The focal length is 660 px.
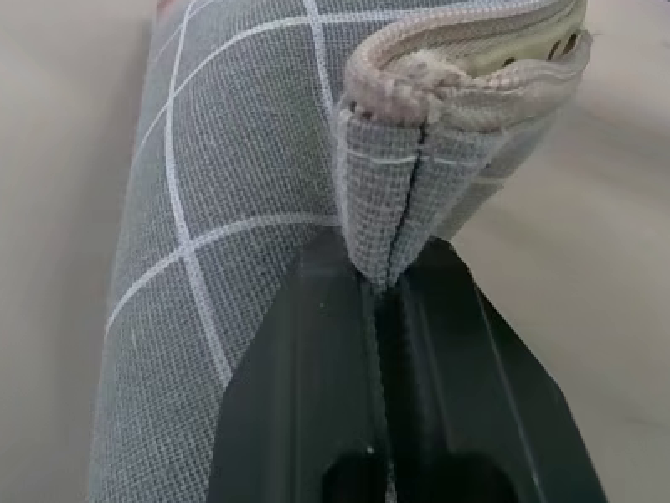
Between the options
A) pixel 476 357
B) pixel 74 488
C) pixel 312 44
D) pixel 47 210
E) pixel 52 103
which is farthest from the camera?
pixel 52 103

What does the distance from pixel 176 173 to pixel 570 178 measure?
158mm

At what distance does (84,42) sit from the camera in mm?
212

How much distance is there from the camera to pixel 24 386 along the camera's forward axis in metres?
0.113

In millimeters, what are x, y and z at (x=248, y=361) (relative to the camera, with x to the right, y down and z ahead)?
(-9, 11, 68)

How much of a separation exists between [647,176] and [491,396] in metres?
0.221

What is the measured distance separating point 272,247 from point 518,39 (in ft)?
0.156

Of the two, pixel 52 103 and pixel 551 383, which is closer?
pixel 551 383

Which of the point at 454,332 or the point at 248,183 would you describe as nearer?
the point at 454,332

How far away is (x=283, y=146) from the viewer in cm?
11.3

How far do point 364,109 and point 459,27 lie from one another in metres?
0.023

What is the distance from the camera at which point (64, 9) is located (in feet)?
0.740

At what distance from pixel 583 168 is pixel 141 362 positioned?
19.2 centimetres

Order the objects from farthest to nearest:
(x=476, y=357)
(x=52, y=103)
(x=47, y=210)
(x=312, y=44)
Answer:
1. (x=52, y=103)
2. (x=47, y=210)
3. (x=312, y=44)
4. (x=476, y=357)

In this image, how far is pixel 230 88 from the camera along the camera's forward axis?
0.123 m

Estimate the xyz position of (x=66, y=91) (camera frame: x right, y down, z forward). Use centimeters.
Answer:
(-7.9, -4.7, 18.7)

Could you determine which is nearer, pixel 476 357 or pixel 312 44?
pixel 476 357

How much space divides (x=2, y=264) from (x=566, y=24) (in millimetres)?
117

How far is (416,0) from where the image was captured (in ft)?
0.396

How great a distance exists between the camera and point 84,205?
0.153m

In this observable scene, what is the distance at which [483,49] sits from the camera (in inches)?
3.36

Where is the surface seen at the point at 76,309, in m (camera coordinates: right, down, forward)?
(-0.050, 0.011, 0.128)

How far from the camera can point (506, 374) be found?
0.215 ft
